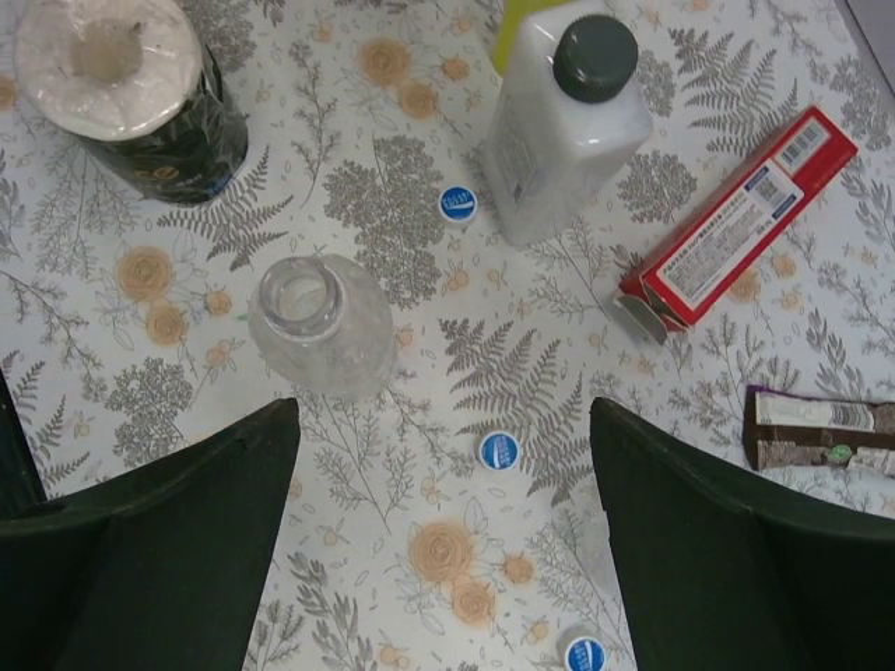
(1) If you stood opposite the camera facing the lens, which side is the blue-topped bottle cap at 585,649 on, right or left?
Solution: left
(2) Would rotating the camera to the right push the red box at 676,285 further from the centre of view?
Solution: no
